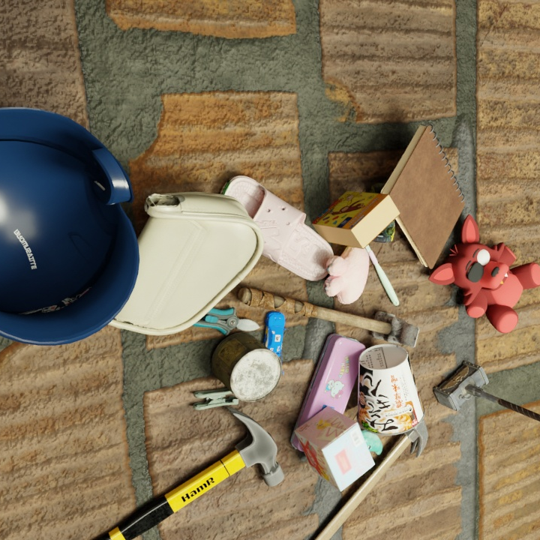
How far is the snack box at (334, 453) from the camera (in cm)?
116.0
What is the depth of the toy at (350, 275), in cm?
117.5
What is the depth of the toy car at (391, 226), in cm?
121.8
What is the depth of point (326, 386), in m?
1.201
